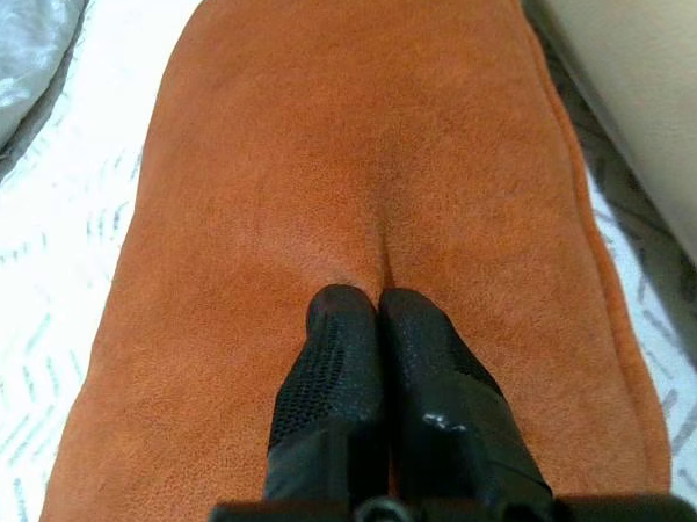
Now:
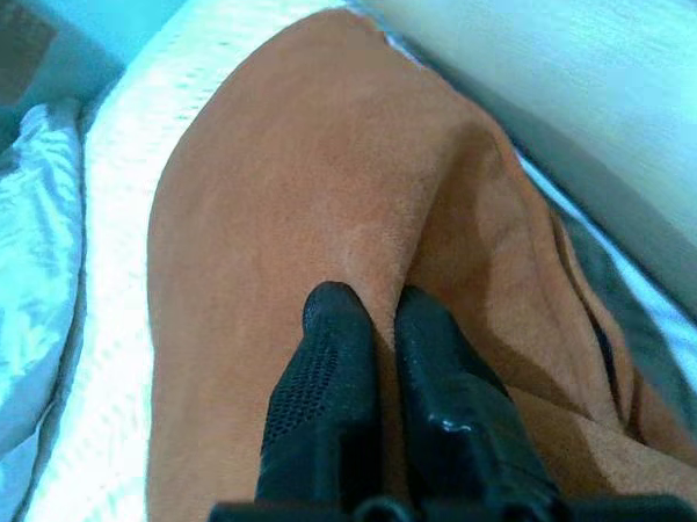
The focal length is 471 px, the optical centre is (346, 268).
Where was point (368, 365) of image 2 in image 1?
on the gripper
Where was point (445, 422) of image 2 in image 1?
on the gripper
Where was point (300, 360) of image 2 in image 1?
on the gripper
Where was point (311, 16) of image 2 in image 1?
out of view
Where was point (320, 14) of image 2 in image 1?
out of view
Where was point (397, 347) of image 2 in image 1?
on the gripper
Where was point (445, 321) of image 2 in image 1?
on the gripper
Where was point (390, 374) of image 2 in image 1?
on the gripper
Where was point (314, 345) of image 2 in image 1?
on the gripper
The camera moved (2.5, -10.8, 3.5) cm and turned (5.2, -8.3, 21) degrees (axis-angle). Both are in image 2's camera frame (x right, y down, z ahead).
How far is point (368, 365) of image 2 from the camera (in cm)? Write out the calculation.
Same point in image 1: it moves with the camera, so can't triangulate
Depth by eye ≈ 7.3 cm
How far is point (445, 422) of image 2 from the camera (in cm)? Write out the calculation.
Same point in image 1: it moves with the camera, so can't triangulate
Depth by eye ≈ 6.3 cm
